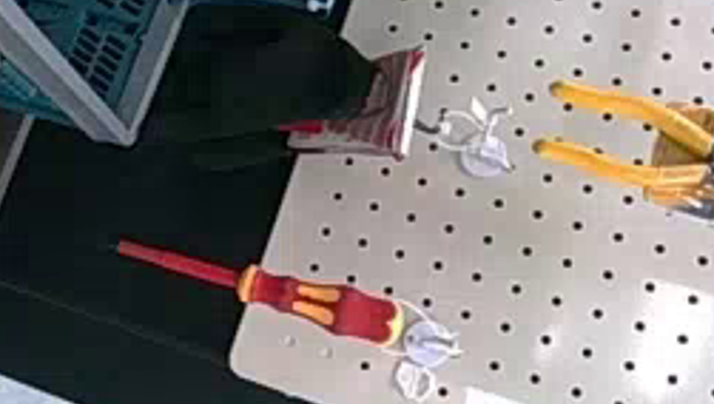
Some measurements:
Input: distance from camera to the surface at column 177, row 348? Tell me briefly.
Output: Along the camera's viewing axis, the surface at column 177, row 348 is 19.4 in out.
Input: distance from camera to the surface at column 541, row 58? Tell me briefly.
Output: Along the camera's viewing axis, the surface at column 541, row 58 is 20.1 in out.
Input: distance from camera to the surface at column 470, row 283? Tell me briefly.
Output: Along the camera's viewing axis, the surface at column 470, row 283 is 18.3 in out.
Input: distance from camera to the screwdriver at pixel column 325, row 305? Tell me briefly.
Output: Along the camera's viewing axis, the screwdriver at pixel column 325, row 305 is 14.4 in out.
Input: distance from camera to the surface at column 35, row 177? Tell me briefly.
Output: Along the camera's viewing axis, the surface at column 35, row 177 is 20.9 in out.
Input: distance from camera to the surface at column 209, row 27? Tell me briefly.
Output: Along the camera's viewing axis, the surface at column 209, row 27 is 19.8 in out.
